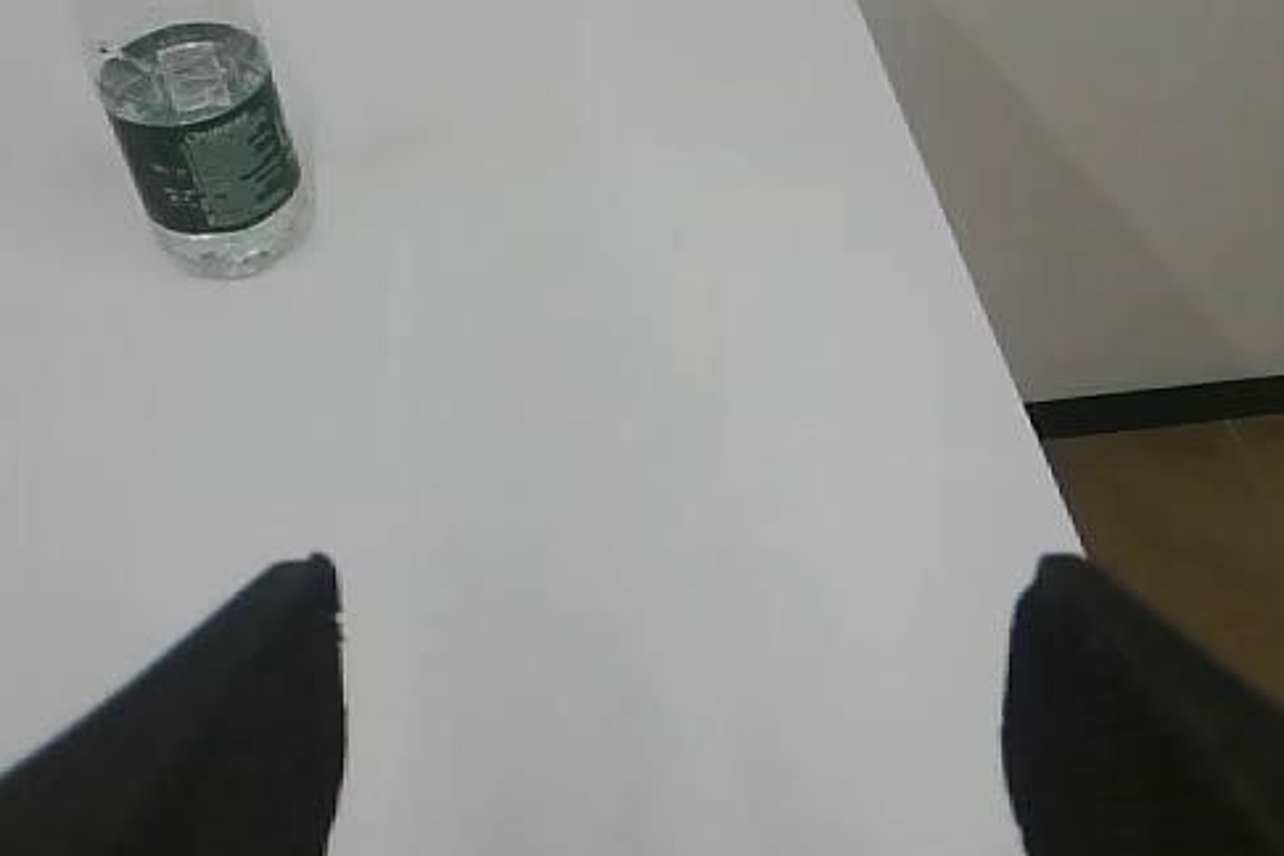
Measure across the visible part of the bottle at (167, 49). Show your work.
Actual size ≈ 5.8 cm
Opposite edges: (90, 75), (255, 20)
Size in pixels = √((255 - 90)² + (75 - 20)²) = 174 px
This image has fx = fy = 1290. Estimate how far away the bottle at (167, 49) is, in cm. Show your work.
Distance = focal length · actual size / size in pixels = 1290 · 5.8 / 174 = 43.0 cm
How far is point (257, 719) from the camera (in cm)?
9.7
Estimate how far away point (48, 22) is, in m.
0.600
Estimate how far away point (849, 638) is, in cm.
42.5
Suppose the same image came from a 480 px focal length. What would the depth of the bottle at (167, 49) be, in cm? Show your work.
Distance = focal length · actual size / size in pixels = 480 · 5.8 / 174 = 16.0 cm
